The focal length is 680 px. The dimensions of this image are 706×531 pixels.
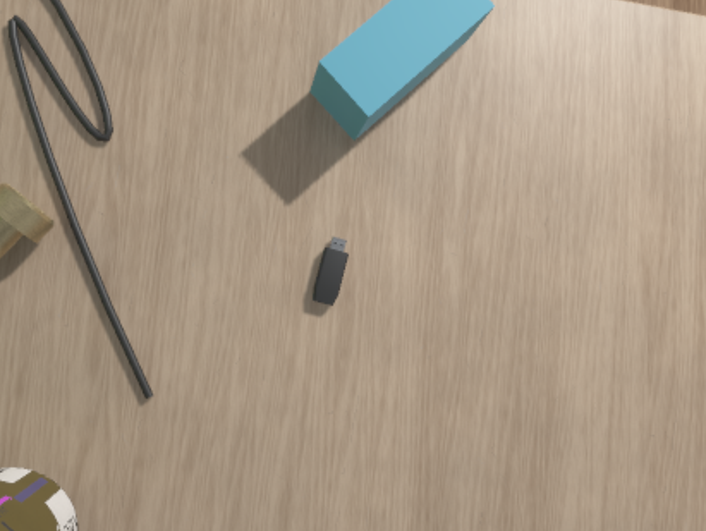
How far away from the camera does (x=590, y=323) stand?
395mm

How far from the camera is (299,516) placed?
35.5cm

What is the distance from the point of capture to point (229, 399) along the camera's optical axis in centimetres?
35.5

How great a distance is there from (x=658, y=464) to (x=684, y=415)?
0.110 feet

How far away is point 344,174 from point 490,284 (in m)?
0.103

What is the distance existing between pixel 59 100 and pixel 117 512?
0.700ft

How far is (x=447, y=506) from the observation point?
369 mm

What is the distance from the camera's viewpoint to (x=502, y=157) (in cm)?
39.6

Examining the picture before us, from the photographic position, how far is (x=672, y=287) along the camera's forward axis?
407 mm

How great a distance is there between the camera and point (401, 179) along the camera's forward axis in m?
0.384

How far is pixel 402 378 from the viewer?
1.222 feet

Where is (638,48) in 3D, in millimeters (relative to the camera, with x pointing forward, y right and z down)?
(420, 174, -132)

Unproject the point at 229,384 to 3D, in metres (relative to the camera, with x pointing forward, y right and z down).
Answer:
(0.356, -0.065, 0.062)
